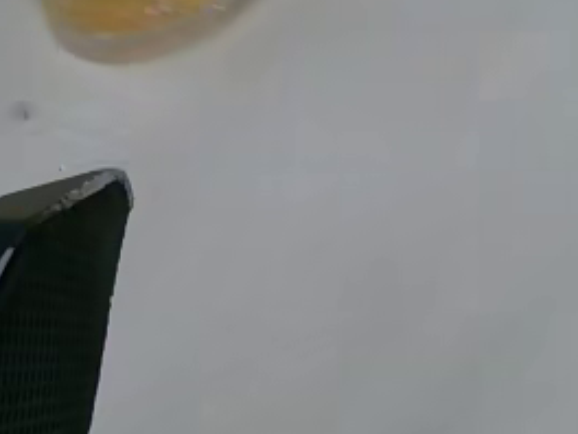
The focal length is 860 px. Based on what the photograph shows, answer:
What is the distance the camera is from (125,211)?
10.5 centimetres

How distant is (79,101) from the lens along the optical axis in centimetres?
28.0

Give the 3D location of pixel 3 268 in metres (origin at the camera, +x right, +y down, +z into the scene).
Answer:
(-0.023, 0.004, 0.071)

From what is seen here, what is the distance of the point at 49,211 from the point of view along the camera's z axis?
0.080 m

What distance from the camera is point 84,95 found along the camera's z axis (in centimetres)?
28.2

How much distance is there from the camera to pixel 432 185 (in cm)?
23.7

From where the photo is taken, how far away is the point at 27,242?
0.074m

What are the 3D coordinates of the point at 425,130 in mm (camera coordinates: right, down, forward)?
(40, -26, 251)

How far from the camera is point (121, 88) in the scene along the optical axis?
282mm

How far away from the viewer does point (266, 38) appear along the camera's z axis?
28.9cm

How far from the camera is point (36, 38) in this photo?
304 millimetres

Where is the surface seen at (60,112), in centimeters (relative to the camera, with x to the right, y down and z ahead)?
(-7.3, -3.4, 27.8)
